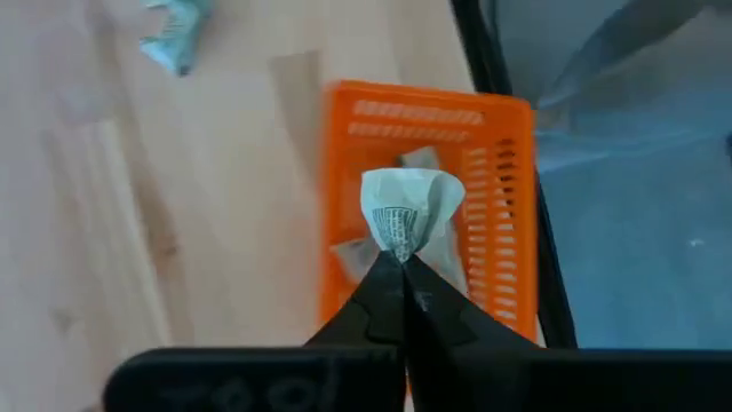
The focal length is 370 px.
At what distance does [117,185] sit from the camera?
208mm

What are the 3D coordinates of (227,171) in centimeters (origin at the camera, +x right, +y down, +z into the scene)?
(-8.4, -2.3, 22.0)

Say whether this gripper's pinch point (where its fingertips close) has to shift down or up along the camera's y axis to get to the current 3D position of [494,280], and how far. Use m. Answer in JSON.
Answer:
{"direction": "down", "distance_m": 0.023}

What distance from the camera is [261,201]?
0.223 meters

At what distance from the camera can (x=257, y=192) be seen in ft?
0.731

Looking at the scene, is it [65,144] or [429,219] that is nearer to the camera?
[429,219]

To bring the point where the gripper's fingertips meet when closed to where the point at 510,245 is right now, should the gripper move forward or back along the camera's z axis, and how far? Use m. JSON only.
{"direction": "forward", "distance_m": 0.097}

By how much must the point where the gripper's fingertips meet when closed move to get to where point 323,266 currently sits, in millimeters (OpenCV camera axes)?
(-31, 7, 61)

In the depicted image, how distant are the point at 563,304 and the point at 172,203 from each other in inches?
10.25

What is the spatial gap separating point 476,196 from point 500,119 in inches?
2.00

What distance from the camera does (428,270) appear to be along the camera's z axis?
0.316ft

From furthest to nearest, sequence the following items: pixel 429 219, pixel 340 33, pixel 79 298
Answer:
pixel 340 33
pixel 79 298
pixel 429 219

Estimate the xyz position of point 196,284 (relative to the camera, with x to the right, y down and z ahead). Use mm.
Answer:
(-99, 43, 213)

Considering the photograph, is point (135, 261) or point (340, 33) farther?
point (340, 33)

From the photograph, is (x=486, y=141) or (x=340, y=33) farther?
(x=340, y=33)

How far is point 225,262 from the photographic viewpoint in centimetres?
21.7

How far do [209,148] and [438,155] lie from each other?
0.459 feet

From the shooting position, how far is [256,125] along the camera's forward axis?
22.5 centimetres

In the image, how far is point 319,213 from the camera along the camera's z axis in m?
0.229

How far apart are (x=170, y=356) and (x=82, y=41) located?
9.89 inches

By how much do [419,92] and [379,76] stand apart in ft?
0.216

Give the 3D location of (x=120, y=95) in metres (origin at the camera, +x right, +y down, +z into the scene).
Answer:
(-0.142, -0.066, 0.211)

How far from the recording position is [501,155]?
0.214m

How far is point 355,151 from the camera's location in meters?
0.232

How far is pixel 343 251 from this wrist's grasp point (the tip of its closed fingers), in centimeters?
9.4

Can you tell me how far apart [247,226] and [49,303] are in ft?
0.362

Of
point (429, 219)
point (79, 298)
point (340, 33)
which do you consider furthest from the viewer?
point (340, 33)
